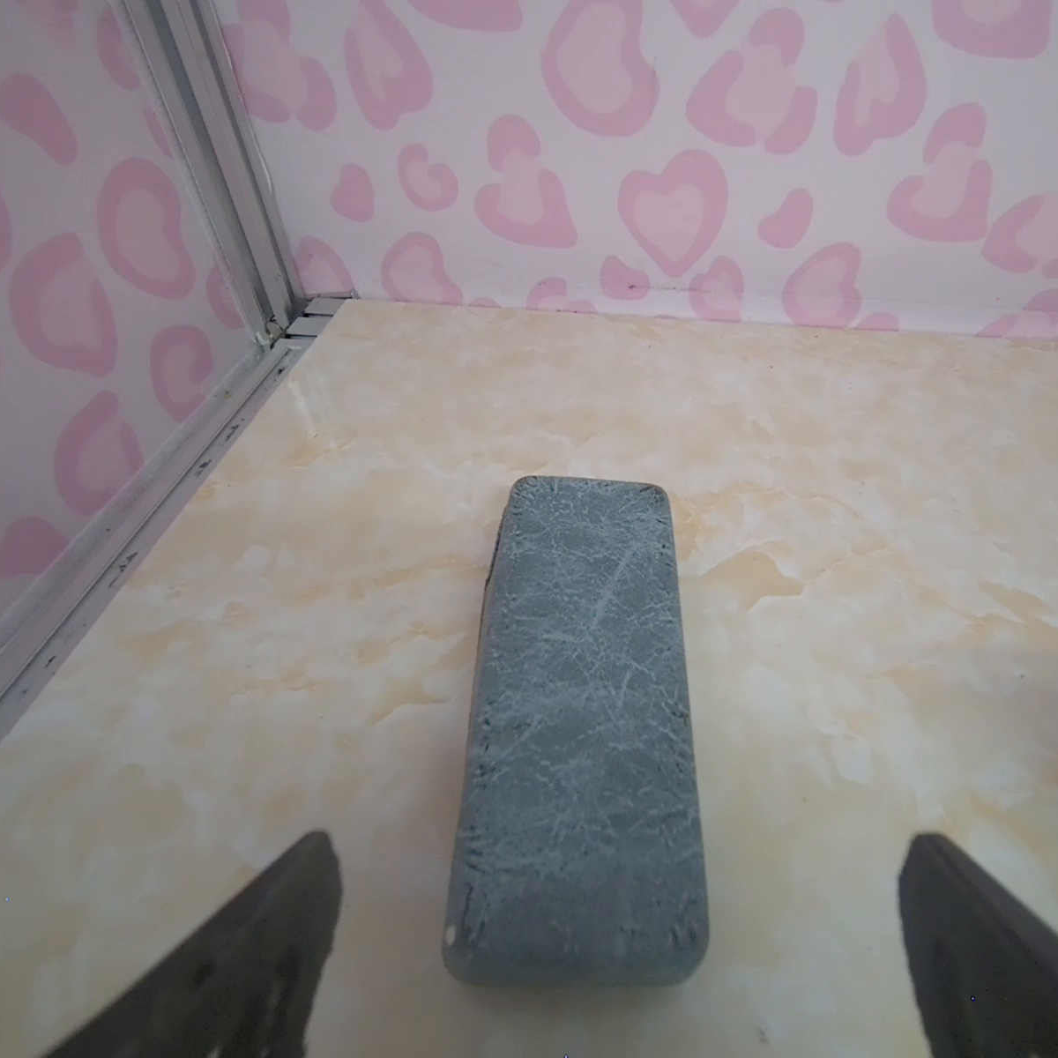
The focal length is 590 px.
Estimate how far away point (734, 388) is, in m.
0.359
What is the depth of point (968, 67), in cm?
34.6
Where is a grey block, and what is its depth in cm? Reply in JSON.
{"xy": [578, 857], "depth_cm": 15.2}
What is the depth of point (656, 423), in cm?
33.1
